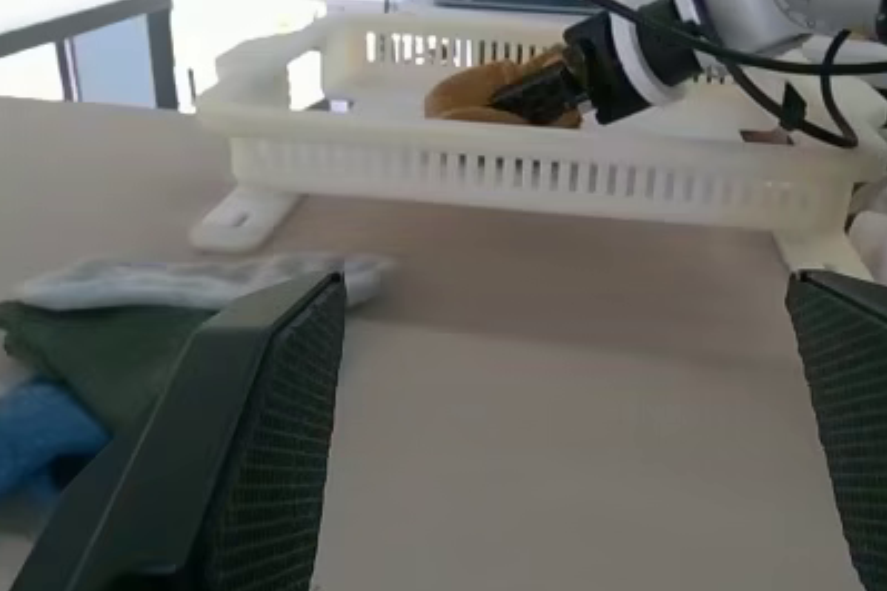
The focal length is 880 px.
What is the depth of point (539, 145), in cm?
41.4
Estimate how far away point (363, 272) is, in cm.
45.8
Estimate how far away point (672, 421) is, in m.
0.38
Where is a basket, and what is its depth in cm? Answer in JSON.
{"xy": [672, 165], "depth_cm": 41.2}
